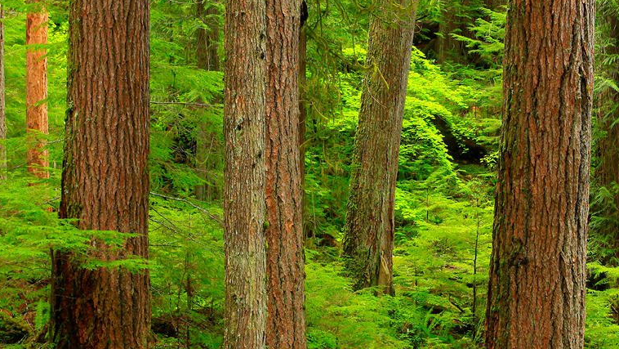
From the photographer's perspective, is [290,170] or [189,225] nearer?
[290,170]

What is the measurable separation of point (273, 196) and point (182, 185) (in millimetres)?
3384

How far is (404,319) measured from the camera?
11776mm

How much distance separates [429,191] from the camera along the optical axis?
16851 millimetres

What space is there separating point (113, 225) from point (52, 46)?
415 centimetres

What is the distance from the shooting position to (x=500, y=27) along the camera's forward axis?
19.2 metres

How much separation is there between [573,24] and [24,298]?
19.6 feet

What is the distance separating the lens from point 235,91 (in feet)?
16.7

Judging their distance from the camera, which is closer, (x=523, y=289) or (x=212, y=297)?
(x=523, y=289)

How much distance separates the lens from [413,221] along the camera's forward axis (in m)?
16.5

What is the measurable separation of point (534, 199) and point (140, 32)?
427cm

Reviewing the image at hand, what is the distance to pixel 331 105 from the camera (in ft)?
30.2

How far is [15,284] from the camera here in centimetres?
742

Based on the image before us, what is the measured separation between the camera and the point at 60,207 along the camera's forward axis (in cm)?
713

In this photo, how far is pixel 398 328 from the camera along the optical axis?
1212 cm

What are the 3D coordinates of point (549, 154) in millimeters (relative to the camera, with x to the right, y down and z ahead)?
(2108, -180, 5842)

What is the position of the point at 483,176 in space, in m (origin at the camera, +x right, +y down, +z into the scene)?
(4.39, 0.03, 16.95)

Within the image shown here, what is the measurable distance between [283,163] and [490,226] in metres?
8.05

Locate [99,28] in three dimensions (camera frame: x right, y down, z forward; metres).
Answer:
(-1.99, -1.39, 7.17)

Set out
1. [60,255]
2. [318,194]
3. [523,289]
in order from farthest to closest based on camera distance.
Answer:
[318,194] → [60,255] → [523,289]

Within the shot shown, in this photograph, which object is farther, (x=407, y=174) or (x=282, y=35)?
(x=407, y=174)

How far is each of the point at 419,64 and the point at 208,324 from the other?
43.2ft

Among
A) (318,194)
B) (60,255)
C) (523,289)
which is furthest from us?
(318,194)
